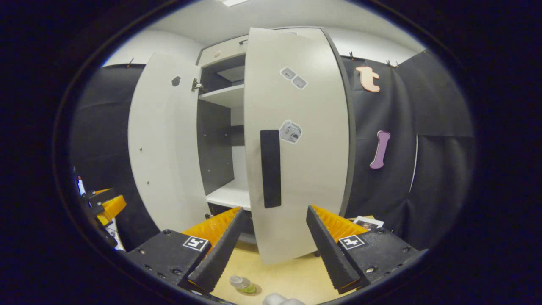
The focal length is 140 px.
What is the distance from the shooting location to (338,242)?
68 millimetres

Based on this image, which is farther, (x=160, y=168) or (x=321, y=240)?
(x=160, y=168)

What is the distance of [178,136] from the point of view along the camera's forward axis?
341 mm

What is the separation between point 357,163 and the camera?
32.32 inches

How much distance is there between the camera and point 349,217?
88.2 centimetres

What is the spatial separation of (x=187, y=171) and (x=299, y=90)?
0.422m

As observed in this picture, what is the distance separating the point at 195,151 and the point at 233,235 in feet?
1.326

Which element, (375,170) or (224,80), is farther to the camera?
(375,170)

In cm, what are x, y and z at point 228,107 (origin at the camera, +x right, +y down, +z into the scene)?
(-20.6, -26.0, 58.3)

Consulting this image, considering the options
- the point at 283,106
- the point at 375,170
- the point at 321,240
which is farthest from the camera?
the point at 375,170

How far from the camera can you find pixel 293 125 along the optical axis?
0.273 meters

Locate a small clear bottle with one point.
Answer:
[240, 283]

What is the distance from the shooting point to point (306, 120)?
278mm

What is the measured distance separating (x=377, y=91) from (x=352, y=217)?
115.7cm

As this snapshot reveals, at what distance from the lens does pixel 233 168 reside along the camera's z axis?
64.9 cm

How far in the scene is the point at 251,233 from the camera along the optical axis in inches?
20.77

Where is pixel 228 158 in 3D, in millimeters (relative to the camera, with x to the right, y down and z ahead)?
(-201, 15, 611)

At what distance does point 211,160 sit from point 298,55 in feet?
1.655
